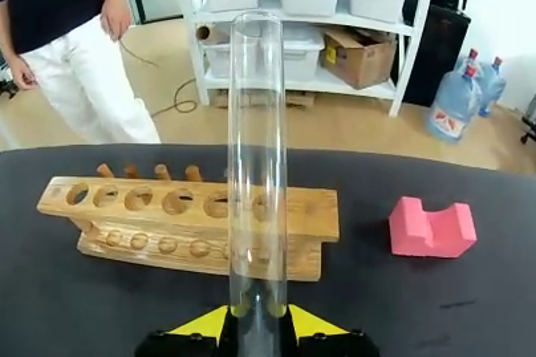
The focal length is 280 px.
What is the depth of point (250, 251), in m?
0.099
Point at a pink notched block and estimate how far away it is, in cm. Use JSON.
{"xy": [445, 235], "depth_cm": 22.8}
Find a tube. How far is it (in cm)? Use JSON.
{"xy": [255, 100], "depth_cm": 9.9}
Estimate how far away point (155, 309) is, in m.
0.220
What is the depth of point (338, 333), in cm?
8.2
